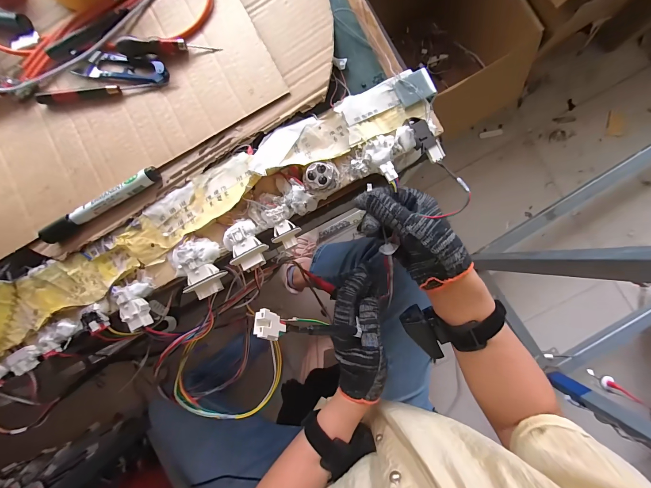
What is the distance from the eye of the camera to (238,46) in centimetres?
30.9

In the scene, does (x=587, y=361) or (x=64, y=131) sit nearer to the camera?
(x=64, y=131)

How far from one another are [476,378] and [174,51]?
1.675 feet

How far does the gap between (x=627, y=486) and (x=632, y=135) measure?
130.9 cm

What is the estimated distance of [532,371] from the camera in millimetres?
306

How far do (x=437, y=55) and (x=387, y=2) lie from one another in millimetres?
262

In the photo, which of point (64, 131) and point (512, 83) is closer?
point (64, 131)

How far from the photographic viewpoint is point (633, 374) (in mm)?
1005

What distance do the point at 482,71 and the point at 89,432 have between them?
1546 millimetres

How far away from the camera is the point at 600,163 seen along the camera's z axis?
3.349 feet

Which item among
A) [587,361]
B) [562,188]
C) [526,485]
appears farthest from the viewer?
[562,188]

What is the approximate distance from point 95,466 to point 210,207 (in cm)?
69.2

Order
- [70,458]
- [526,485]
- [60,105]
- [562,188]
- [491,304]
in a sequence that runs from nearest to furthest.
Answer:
[526,485] < [491,304] < [60,105] < [70,458] < [562,188]

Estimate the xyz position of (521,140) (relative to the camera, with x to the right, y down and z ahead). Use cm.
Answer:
(74.0, -39.2, 104.5)

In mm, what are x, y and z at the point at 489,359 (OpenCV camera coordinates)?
(181, 127, 305)

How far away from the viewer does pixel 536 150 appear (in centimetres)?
104.2

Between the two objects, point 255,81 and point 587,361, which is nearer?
point 255,81

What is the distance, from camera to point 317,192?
0.942ft

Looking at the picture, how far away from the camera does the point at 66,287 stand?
0.312 metres

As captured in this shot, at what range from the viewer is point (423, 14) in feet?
3.404

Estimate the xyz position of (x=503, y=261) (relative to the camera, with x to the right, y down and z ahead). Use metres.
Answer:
(0.432, 0.042, 0.669)

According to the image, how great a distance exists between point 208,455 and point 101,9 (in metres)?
0.716

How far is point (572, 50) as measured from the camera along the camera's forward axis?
93.5cm
